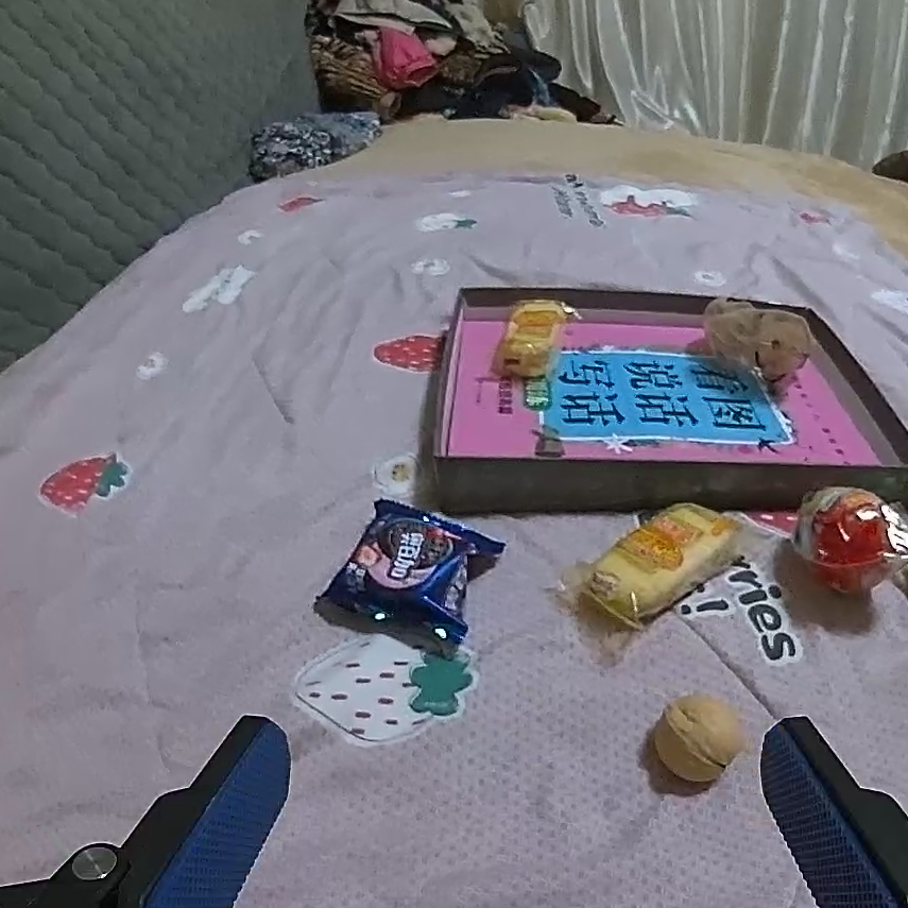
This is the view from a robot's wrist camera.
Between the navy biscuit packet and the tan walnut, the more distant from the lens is the navy biscuit packet.
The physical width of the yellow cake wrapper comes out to 4.0 cm.
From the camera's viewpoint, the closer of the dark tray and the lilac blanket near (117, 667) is the lilac blanket.
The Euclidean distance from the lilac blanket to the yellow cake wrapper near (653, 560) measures 25.7 cm.
